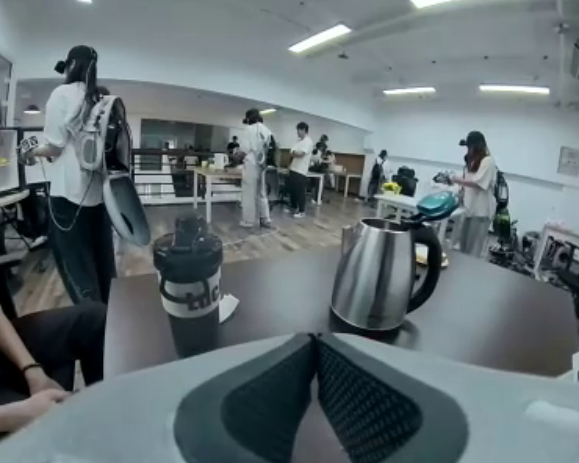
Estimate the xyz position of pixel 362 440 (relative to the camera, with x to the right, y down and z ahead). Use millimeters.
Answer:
(24, 78, 68)

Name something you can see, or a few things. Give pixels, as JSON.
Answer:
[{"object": "kettle", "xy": [377, 274]}]

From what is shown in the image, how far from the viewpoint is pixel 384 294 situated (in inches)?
16.84

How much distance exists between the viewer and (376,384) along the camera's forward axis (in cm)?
6.5

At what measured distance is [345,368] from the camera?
8.2 cm

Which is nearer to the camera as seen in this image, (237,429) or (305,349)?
(237,429)

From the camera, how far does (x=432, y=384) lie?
0.189ft

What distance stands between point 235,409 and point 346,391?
0.142 feet

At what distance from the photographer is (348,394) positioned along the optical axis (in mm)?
80

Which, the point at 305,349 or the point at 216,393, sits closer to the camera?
the point at 216,393

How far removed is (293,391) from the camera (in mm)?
91

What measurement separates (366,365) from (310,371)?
0.124 ft

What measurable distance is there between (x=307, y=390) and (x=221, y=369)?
0.05 metres

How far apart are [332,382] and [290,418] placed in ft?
0.08

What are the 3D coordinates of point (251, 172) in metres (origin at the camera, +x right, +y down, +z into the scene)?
(-0.600, -0.900, 3.584)

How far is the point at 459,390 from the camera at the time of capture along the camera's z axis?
5.3 centimetres

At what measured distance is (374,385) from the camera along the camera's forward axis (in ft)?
0.22
